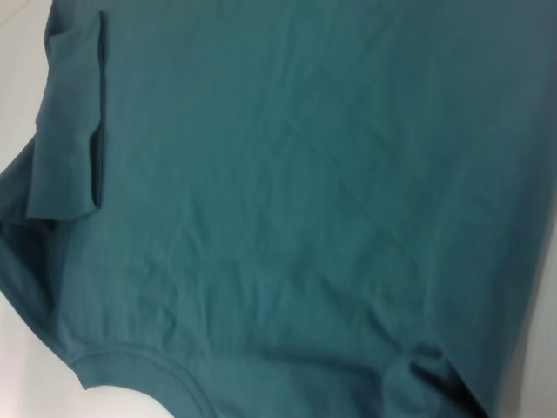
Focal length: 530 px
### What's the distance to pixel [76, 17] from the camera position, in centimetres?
Somewhere near 52.3 cm.

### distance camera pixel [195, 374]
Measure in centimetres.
I'd say 31.0 cm.

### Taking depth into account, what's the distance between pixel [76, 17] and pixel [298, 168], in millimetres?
About 361 mm apart.

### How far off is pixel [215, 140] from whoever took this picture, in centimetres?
Somewhere near 33.4 cm.

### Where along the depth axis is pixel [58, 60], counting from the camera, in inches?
Roughly 20.4 in.

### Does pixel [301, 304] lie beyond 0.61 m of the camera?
no

